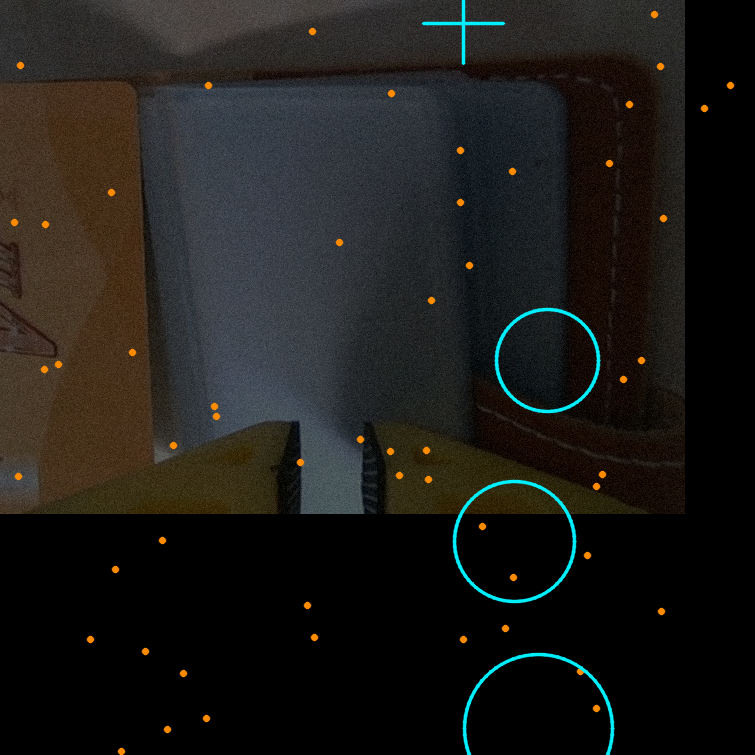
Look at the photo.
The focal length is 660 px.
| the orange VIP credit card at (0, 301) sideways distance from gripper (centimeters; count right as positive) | -6 |
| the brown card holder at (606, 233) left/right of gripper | right |
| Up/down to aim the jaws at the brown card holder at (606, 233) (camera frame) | up |
